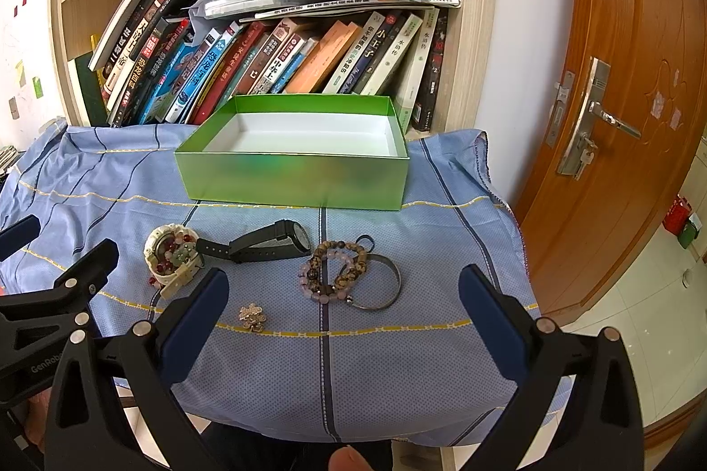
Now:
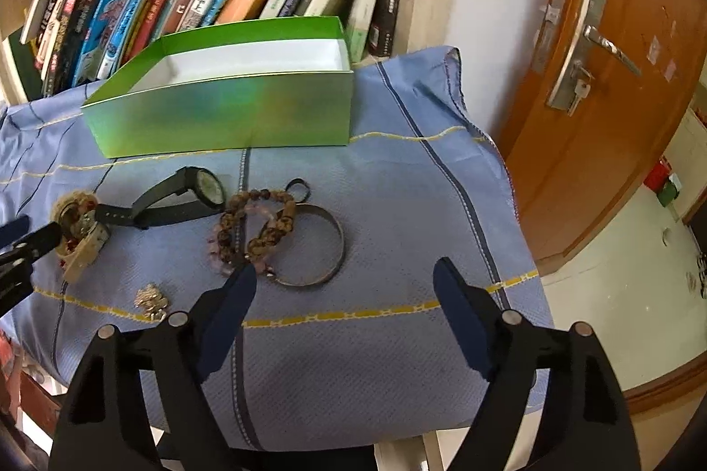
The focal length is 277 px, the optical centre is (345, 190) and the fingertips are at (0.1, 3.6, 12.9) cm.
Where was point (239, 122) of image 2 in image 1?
[314, 187]
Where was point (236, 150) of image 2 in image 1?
[313, 208]
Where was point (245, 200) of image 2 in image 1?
[326, 248]
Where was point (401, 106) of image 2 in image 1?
[440, 179]
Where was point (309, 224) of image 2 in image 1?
[375, 268]
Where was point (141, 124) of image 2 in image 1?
[232, 177]
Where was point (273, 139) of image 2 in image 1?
[343, 202]
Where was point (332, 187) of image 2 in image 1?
[390, 242]
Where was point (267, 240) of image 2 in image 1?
[350, 277]
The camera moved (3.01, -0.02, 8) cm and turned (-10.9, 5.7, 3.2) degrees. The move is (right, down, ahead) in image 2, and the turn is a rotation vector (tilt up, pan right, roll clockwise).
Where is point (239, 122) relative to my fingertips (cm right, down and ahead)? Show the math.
In image 1: (314, 187)
Lens distortion: too large to triangulate
Estimated depth ≈ 21.7 cm
Right of the camera ≈ -9.0 cm
Down from the camera ≈ -5.7 cm
Offset = (right, down, depth) - fingertips = (-9.0, -5.7, 21.7) - (0.1, 3.6, 12.9) = (-9.1, -9.3, 8.8) cm
Would the fingertips close on that exact spot? no
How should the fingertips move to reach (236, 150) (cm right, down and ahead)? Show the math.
In image 1: (313, 208)
Lens distortion: too large to triangulate
Estimated depth ≈ 23.8 cm
Right of the camera ≈ -9.9 cm
Down from the camera ≈ -3.6 cm
Offset = (right, down, depth) - fingertips = (-9.9, -3.6, 23.8) - (0.1, 3.6, 12.9) = (-10.0, -7.2, 10.9) cm
Would the fingertips close on that exact spot? no
